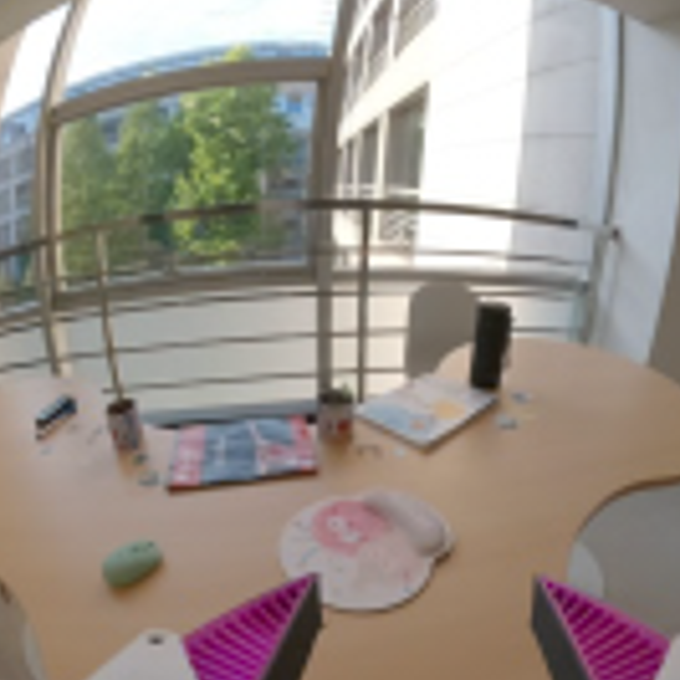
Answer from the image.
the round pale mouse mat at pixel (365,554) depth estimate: 57 centimetres
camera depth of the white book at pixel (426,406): 95 centimetres
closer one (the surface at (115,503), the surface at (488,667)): The surface at (488,667)
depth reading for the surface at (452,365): 121 centimetres
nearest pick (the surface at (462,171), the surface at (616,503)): The surface at (616,503)
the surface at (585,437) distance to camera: 84 centimetres
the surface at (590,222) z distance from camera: 216 centimetres
